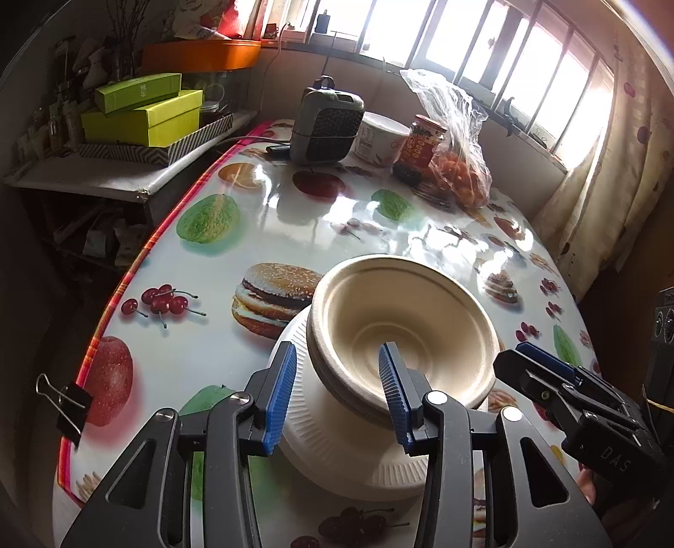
Prompt: How far is the spot at pixel <413, 283> from me, looking through this camera? (in centimetres) Number only.
Response: 19.9

Prompt: What's the z-distance of the spot at pixel <528, 259> from the camera? (in centimetres) Number only.
Response: 42.5

Prompt: Estimate the distance from the camera to the spot at pixel <220, 193>. (in centimetres) Number only.
Response: 30.1

Prompt: What's the 3D distance the spot at pixel <528, 259> to the spot at pixel <509, 374>? (in centimetres) Number only.
Response: 44.4

Prompt: Does the spot at pixel <397, 151> appear deeper in the image than the spot at pixel <509, 374>?
Response: Yes

Prompt: How far is the spot at pixel <126, 177> from the spot at pixel <397, 151>? (in centimetres) Number only.
Response: 50.1

